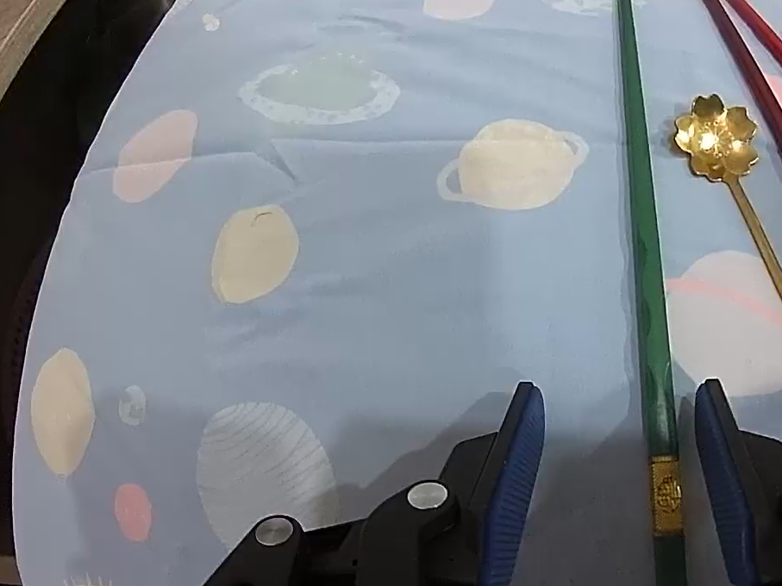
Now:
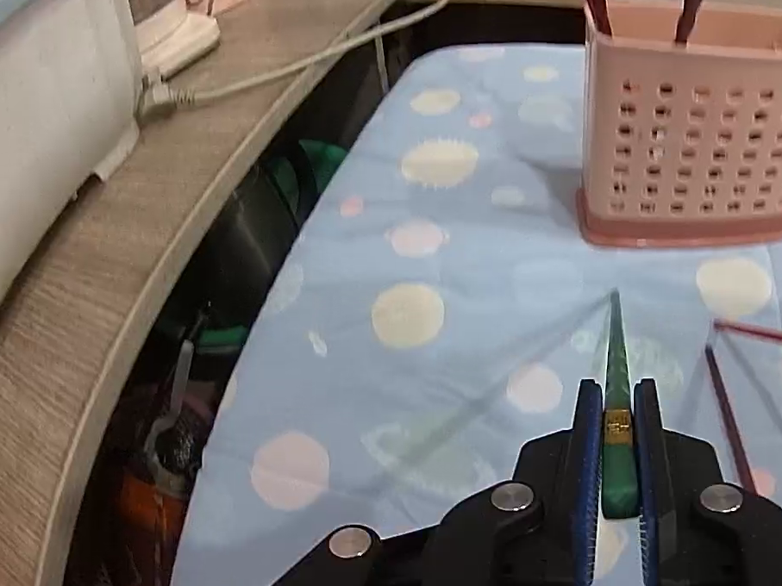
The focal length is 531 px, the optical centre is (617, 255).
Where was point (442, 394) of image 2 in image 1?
[344, 24]
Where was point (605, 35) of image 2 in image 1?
out of view
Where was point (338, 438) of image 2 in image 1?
[214, 100]
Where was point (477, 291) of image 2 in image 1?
out of view
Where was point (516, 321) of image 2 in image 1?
out of view
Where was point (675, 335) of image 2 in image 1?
out of view
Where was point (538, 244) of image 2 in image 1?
out of view
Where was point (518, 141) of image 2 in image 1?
out of view
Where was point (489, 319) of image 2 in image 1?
out of view
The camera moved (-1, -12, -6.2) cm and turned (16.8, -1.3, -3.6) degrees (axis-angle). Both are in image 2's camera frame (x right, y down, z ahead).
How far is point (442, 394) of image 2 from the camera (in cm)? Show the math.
Same point in image 1: (344, 24)
Lens distortion: too large to triangulate
Depth ≈ 26.9 cm
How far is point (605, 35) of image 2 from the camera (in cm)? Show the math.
Same point in image 1: out of view, so can't triangulate
Depth ≈ 25.0 cm
